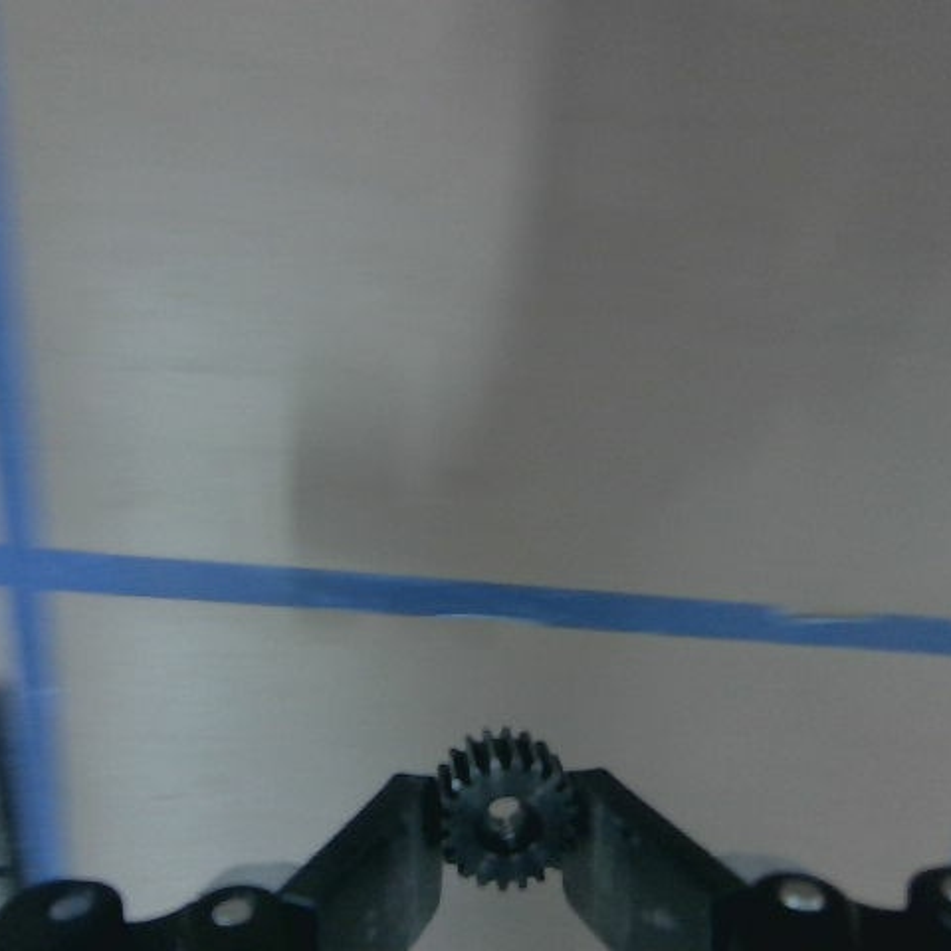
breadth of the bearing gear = 2.0 centimeters
